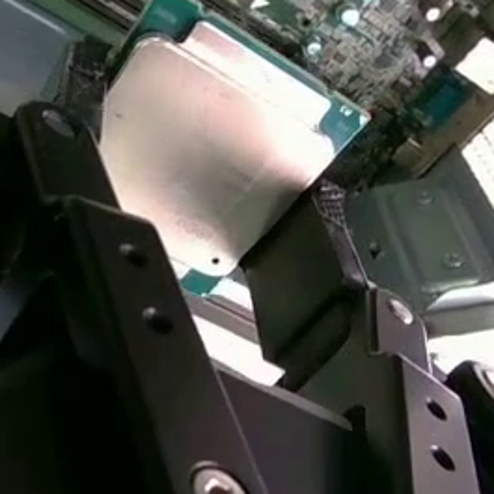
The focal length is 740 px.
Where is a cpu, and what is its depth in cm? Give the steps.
Location: (222, 135)
Edges: (114, 80), (292, 201)
Apparent size = sqrt((292 - 114)^2 + (201 - 80)^2) = 215 px
Physical size ≈ 4.6 cm
Depth = focal length * physical size / apparent size = 740 * 4.6 / 215 = 15.8 cm
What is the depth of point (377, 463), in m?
0.095
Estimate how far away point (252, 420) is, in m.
0.092
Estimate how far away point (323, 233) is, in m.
0.148
